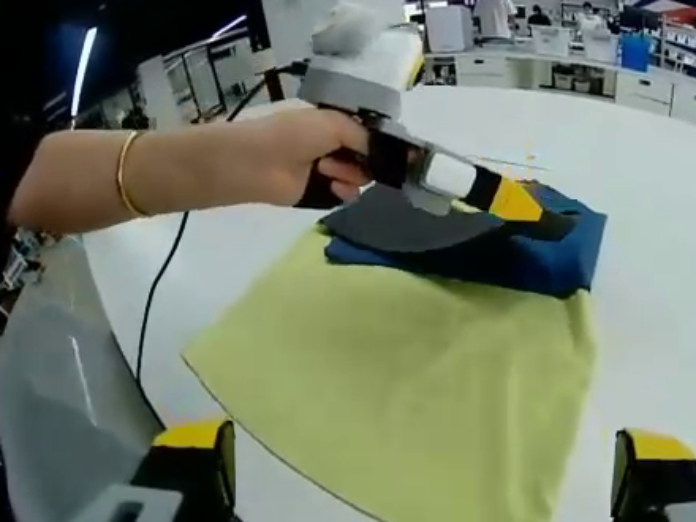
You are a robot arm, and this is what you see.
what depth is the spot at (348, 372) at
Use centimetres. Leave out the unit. 26.6
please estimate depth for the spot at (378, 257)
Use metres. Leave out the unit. 0.361
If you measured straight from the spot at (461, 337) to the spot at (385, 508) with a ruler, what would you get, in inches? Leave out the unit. 5.9
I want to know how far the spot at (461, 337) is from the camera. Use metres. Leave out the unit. 0.257
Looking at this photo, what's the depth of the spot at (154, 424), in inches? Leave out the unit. 10.9
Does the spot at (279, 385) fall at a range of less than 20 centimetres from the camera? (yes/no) no
